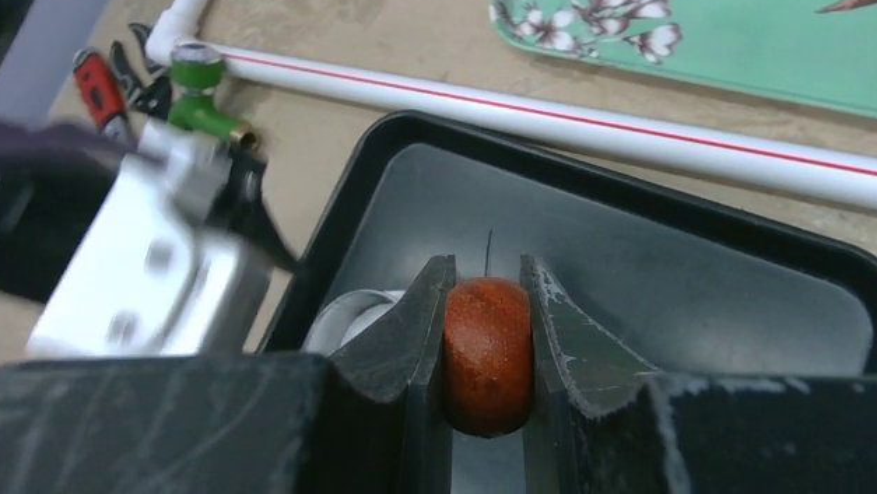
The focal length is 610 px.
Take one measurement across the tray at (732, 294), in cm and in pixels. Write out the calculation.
True size ≈ 32.7 cm
Edge pixels: (316, 230), (874, 257)
Size in pixels = √((874 − 316)² + (257 − 230)²) = 559 px
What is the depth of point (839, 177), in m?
0.295
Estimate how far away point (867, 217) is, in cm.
30.7
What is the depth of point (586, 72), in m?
0.402
